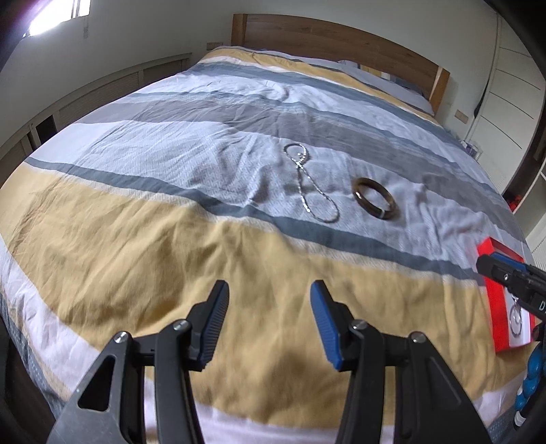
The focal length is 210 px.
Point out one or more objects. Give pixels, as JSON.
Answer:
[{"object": "dark brown-green bangle", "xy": [376, 202]}, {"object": "silver chain necklace", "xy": [309, 186]}]

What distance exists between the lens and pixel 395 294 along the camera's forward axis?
17.9 cm

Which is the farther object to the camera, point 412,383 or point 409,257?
point 409,257

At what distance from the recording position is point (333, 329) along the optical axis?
0.246ft

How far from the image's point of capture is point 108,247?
0.558 ft

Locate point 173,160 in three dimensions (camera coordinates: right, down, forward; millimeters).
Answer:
(-137, -99, 264)

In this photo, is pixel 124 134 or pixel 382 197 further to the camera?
pixel 124 134

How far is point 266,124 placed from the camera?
0.376m

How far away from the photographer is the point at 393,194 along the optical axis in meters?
0.293

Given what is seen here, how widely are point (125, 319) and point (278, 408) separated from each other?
0.139m

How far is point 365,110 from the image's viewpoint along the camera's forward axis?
60.8cm

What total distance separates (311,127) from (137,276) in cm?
40.4

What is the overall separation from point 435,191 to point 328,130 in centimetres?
26.3

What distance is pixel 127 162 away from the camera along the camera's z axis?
0.255 m

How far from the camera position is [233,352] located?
133 millimetres

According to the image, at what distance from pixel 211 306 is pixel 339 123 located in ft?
1.645

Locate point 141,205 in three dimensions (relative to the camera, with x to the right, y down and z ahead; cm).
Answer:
(-14.6, -2.8, 20.5)

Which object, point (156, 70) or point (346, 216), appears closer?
point (346, 216)
